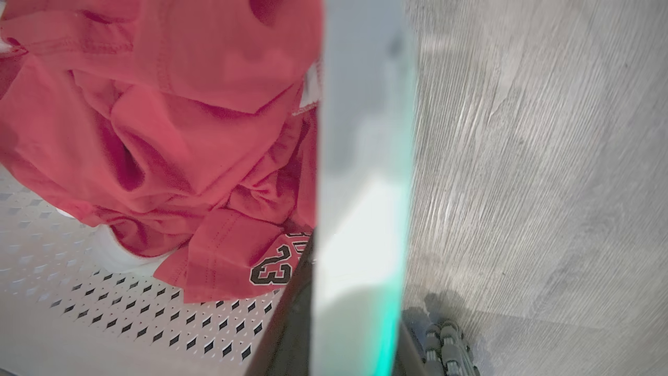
What is the depth value of pixel (241, 172)? Tell me briefly.
It's about 6.4 in away.
Looking at this photo, is pixel (441, 70) or pixel (471, 327) farther from where the picture was taken? Tell me briefly.
I'd go with pixel (471, 327).
What distance is there between pixel (587, 232) and pixel (156, 255)? Tell me briefly.
About 16.3 in.
From where this photo was taken, how far away is pixel (587, 232)? Tell me briefly.
Close to 10.3 in.
Pixel (156, 255) is how far from the camera? Tell me briefly.
Roughly 7.9 in.
If I'm looking through this camera, how far away is pixel (603, 21)? Tell me briefly.
It's 7.2 in away.
How much distance separates the camera from pixel (57, 263)? Tell me briefly.
The depth is 8.3 in.
